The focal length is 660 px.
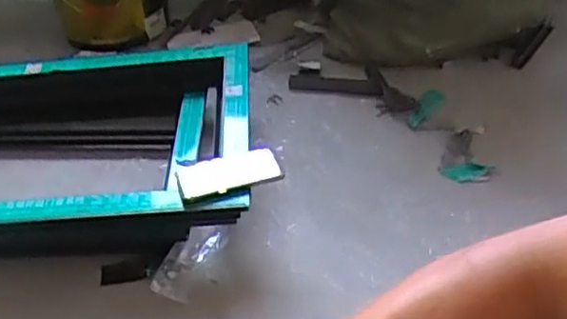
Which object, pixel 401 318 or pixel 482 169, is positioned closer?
pixel 401 318

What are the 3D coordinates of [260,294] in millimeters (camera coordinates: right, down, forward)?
(-37, 210, 1021)

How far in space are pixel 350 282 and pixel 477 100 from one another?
19.24 inches

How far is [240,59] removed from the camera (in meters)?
1.249

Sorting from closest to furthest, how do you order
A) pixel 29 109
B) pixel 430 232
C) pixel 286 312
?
pixel 286 312
pixel 430 232
pixel 29 109

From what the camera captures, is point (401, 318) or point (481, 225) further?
point (481, 225)

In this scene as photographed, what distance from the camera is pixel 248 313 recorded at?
0.998 metres

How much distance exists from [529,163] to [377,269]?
0.354 m

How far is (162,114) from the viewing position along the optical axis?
138.9 cm

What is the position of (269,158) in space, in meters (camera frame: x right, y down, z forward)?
(-0.023, -0.001, 1.065)

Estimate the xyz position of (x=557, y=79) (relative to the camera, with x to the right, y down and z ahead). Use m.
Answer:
(0.538, -0.157, 1.354)

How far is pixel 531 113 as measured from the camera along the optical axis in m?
1.275

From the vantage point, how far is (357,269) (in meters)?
1.056

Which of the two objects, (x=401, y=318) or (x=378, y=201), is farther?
(x=378, y=201)

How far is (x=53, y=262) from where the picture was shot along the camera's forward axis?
1.082m

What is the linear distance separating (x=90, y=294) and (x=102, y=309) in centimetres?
4.2

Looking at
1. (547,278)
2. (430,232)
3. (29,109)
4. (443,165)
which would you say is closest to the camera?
(547,278)

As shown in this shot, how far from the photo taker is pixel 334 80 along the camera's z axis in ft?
4.600

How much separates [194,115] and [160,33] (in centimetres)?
49.2

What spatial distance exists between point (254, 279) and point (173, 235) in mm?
146

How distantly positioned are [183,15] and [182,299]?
993 millimetres

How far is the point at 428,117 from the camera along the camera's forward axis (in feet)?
4.325

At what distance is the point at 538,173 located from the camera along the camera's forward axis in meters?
1.174
